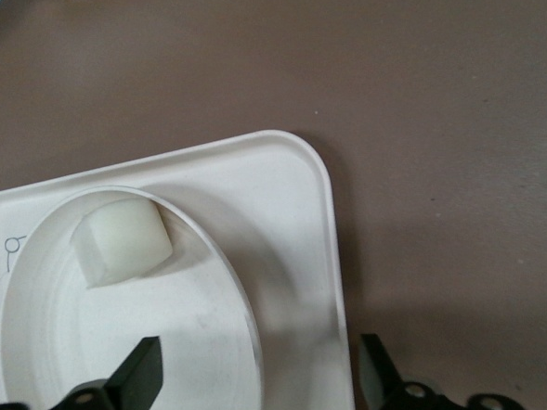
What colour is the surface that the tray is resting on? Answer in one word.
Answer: Brown
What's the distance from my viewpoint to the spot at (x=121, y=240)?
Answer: 19.3 cm
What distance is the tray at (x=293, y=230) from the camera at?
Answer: 19.2 cm
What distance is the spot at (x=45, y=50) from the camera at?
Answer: 28.6 cm
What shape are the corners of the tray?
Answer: The visible corner of the tray is rounded.
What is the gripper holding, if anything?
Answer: Nothing
